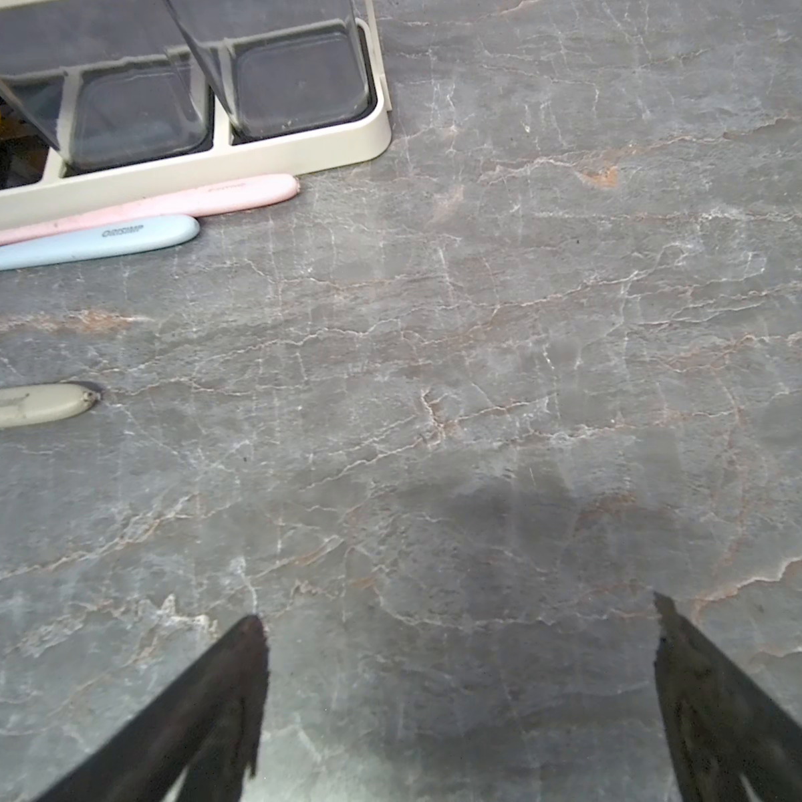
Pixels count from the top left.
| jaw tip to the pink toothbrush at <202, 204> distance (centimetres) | 21.5 |
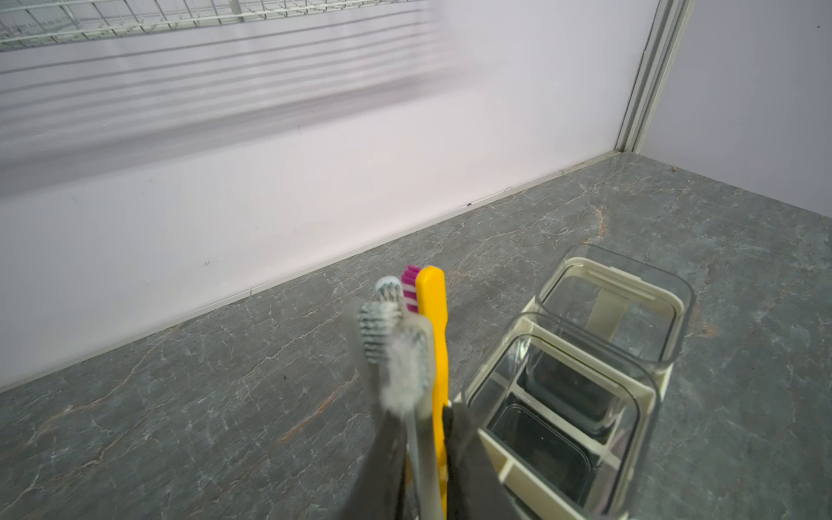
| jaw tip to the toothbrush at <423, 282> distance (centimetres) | 4.3 |
